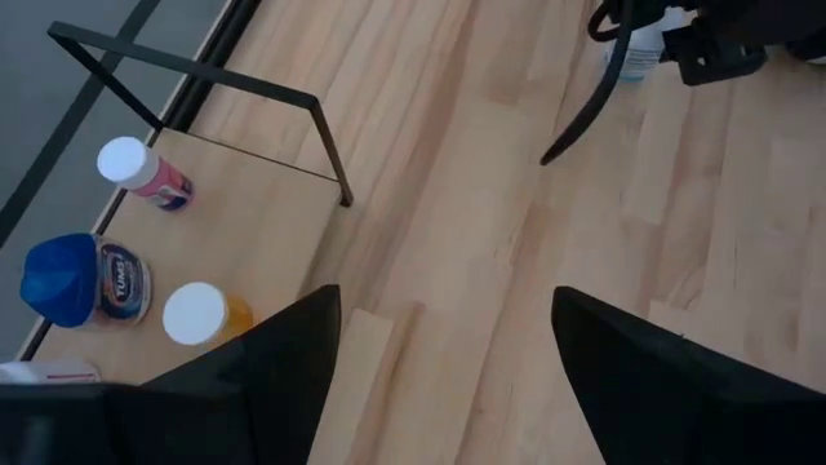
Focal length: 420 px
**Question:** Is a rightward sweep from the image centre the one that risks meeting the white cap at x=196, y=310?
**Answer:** no

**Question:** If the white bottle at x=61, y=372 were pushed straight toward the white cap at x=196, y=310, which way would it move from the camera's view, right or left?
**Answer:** right

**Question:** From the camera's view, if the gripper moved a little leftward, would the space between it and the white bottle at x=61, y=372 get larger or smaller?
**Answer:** smaller

